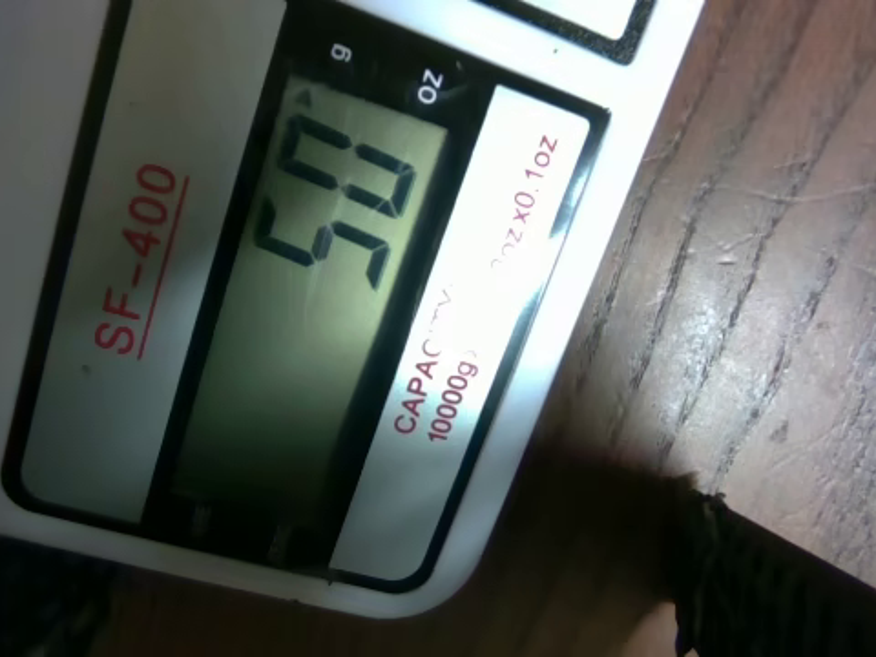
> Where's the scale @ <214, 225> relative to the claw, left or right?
Left
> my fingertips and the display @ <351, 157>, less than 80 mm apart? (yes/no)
Yes
